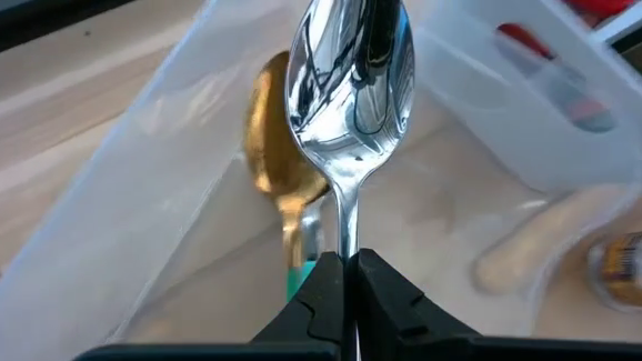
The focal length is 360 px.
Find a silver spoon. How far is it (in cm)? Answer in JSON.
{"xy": [349, 83], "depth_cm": 10.1}
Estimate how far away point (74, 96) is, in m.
0.167
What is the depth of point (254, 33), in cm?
18.8
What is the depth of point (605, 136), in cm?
13.6
